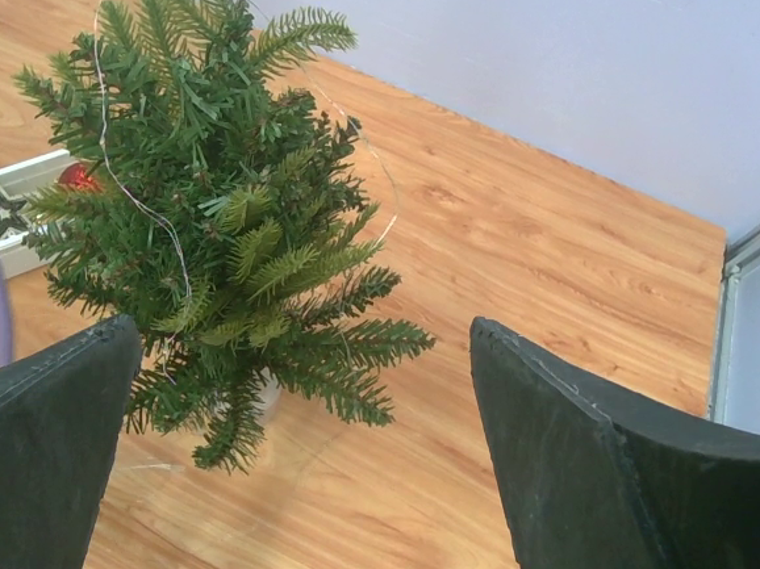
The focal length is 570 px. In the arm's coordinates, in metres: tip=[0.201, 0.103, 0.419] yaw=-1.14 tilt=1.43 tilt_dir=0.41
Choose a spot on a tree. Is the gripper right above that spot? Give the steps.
Tree: at (201, 146)
Going straight down, the gripper lands at: (264, 524)
Error right in the image ~ -0.041 m
Error up in the image ~ 0.099 m
Image right, in the arm's axes = (cos(yaw), sin(yaw)) = (cos(-1.14), sin(-1.14)) = (0.418, -0.909)
Image up, in the arm's axes = (-sin(yaw), cos(yaw)) = (0.909, 0.418)
Move = error right * image right + error up * image up = -0.041 * (0.418, -0.909) + 0.099 * (0.909, 0.418) = (0.073, 0.079) m
Goal = tip + move = (0.201, 0.103) + (0.073, 0.079) = (0.274, 0.182) m
Length of the move = sqrt(0.073**2 + 0.079**2) = 0.108 m
Lined up (within 0.02 m)? 0.108 >= 0.02, so no
